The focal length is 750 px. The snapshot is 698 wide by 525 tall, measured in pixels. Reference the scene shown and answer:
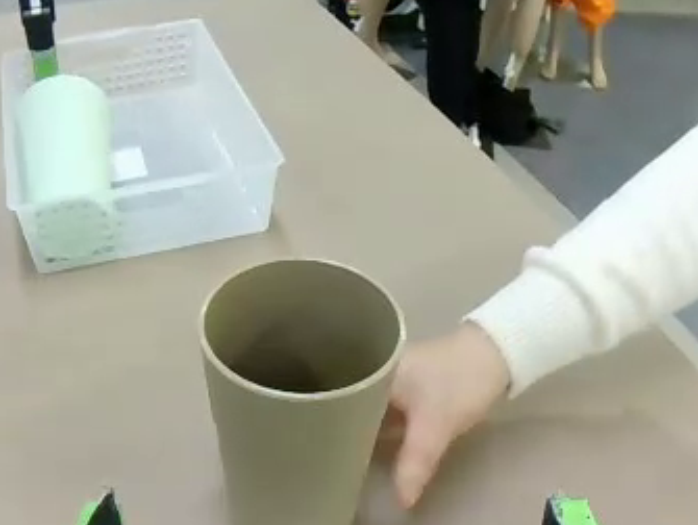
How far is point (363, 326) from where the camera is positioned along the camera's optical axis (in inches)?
13.72

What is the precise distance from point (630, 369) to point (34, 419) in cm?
42.0

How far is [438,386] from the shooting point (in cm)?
40.2

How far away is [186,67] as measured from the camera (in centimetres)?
78.6

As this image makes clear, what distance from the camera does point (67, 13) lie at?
102.2 centimetres

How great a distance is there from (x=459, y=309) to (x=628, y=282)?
177 millimetres

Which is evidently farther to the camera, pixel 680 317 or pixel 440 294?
pixel 680 317

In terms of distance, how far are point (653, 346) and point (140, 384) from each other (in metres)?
0.38

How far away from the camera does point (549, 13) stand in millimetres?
2888

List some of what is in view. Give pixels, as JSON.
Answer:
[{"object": "basket", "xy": [221, 159]}]

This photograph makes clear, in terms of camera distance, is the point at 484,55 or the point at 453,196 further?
the point at 484,55

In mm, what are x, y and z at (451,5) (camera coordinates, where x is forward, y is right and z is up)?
(2123, 302, 755)

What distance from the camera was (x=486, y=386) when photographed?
0.41 metres

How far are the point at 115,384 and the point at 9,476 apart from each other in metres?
0.10

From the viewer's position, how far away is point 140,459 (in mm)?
439

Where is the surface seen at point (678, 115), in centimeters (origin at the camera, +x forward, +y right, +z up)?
(290.9, 137.0, 61.5)

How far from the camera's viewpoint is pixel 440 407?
39.9 centimetres

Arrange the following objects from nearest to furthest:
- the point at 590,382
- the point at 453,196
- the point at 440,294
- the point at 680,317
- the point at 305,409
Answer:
the point at 305,409 → the point at 590,382 → the point at 440,294 → the point at 453,196 → the point at 680,317
